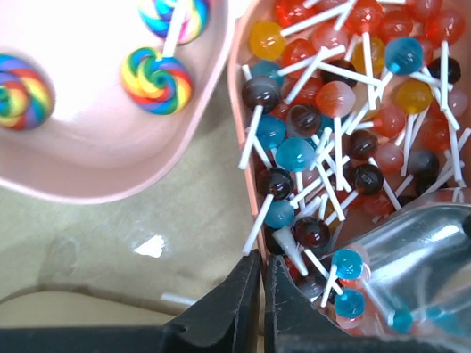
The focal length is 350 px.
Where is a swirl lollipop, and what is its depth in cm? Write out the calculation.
Pixel: (22, 98)
Opposite edges: (22, 61), (22, 129)
Span in pixels = 129 - 61 = 68 px
Physical span: about 2.4 cm
Distance from the camera = focal length * physical span / span in pixels = 350 * 2.4 / 68 = 12.4 cm
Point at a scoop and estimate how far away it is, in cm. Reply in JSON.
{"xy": [433, 275], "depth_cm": 13.6}
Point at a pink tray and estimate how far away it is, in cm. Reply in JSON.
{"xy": [100, 151], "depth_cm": 14.2}
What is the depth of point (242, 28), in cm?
11.8
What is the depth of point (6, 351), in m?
0.032
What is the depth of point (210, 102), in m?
0.151
